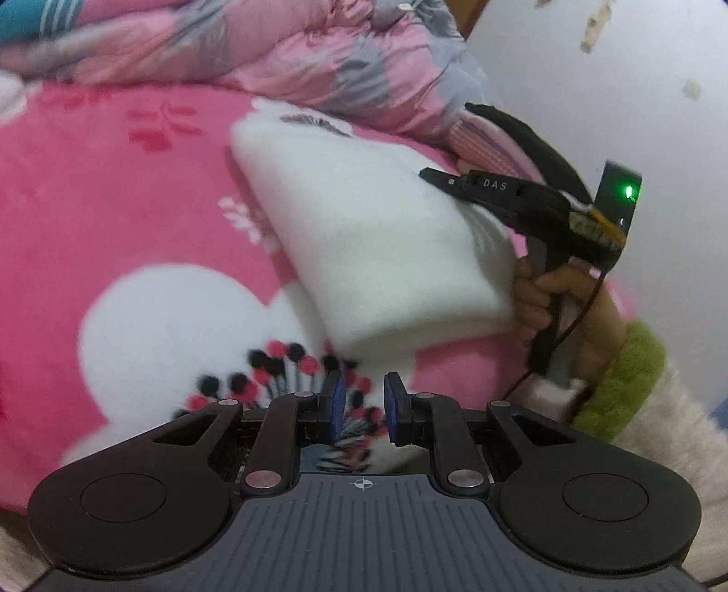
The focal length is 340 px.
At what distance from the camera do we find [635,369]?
197 mm

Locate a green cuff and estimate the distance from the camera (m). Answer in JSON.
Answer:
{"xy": [624, 364], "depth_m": 0.205}

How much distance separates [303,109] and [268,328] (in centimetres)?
52.8

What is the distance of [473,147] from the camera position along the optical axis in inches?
25.99

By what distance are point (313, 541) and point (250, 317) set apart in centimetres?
14.8

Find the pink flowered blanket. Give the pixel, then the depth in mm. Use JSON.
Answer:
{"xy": [134, 218], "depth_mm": 192}

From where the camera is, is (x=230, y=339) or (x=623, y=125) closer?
(x=230, y=339)

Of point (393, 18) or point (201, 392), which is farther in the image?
point (393, 18)

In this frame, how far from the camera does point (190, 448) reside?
0.217 feet

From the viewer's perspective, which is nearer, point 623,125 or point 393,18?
point 393,18

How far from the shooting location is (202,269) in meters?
0.188

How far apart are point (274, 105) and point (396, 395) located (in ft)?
1.894

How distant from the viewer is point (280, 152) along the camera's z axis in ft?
0.785

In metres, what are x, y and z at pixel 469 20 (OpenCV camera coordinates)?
(0.700, -1.834, 1.650)

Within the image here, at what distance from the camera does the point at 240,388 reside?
15.4 centimetres

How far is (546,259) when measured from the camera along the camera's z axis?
23.9cm

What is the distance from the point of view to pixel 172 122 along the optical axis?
0.341 meters

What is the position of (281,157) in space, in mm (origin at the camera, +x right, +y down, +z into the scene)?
(-61, -102, 235)

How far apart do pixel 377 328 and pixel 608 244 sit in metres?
0.178

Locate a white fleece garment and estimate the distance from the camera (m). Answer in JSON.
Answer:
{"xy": [373, 236], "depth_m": 0.201}
